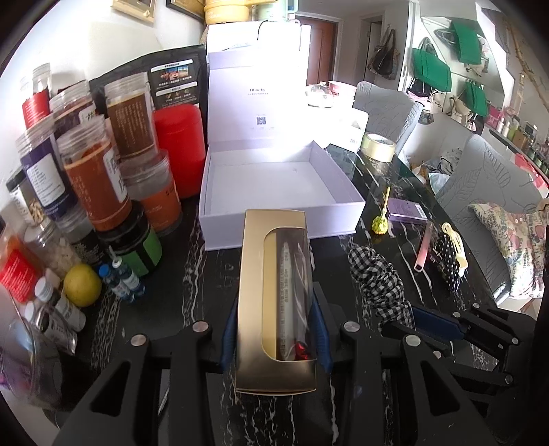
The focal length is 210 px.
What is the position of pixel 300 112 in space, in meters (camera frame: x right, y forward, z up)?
(0.060, 0.409, 0.266)

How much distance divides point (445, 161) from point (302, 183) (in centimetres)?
197.4

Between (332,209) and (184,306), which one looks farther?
(332,209)

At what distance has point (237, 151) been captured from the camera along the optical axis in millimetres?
403

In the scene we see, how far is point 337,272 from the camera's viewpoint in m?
0.259

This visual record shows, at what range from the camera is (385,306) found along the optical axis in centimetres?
12.5

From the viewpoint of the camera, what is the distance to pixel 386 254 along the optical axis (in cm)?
28.2

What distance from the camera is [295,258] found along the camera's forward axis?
0.360 ft

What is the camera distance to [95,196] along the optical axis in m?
0.153

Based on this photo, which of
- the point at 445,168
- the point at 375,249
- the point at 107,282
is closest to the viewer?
the point at 107,282

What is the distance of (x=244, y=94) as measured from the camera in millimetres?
391

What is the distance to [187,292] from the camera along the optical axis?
0.751ft

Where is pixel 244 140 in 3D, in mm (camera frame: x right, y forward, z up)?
(-57, 390, 184)

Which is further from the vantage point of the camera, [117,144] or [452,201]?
[452,201]

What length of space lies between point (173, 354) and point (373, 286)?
0.411ft

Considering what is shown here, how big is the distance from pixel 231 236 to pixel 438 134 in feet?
8.268

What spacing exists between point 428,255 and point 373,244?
0.356 ft

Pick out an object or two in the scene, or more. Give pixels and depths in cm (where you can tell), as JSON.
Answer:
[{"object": "gold window box", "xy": [275, 302]}, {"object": "open white box", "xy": [281, 182], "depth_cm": 38.7}, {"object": "red canister", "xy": [177, 148], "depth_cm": 27.5}, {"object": "scrunchie", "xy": [377, 281], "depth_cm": 12.9}, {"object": "lemon", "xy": [82, 285]}]
